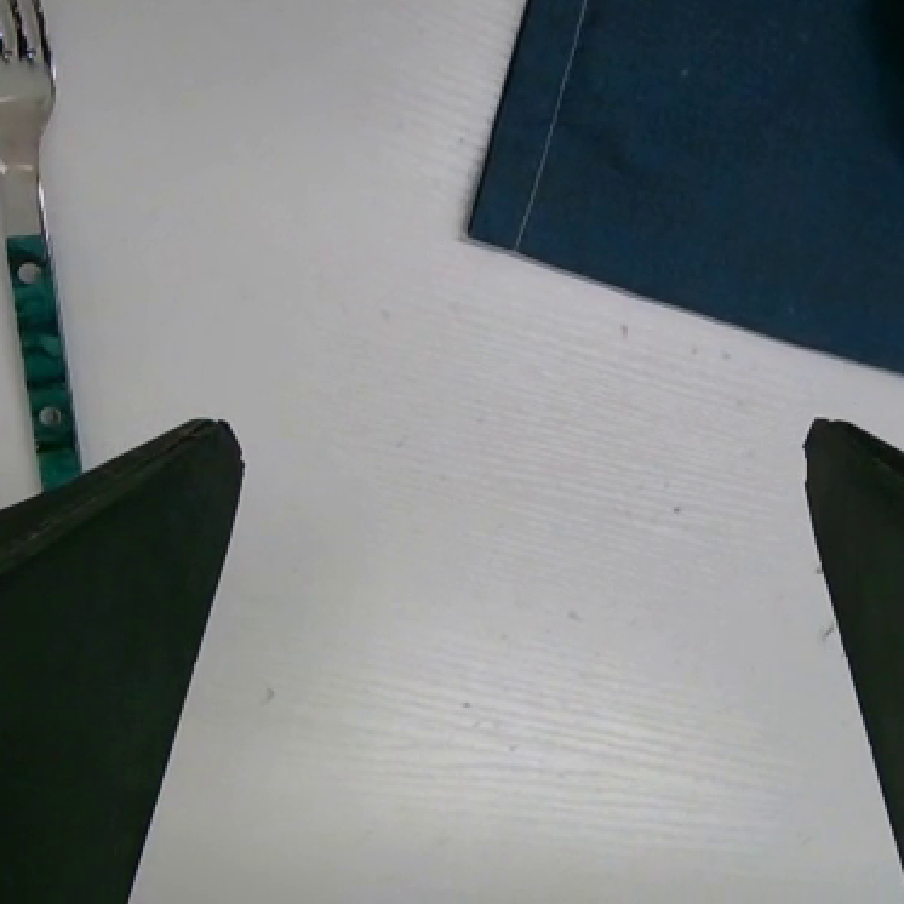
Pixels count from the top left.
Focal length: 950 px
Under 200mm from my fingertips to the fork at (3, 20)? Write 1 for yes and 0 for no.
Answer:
0
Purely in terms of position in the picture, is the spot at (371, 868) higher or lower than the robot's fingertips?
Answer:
lower
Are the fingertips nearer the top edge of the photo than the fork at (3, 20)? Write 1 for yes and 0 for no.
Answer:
0
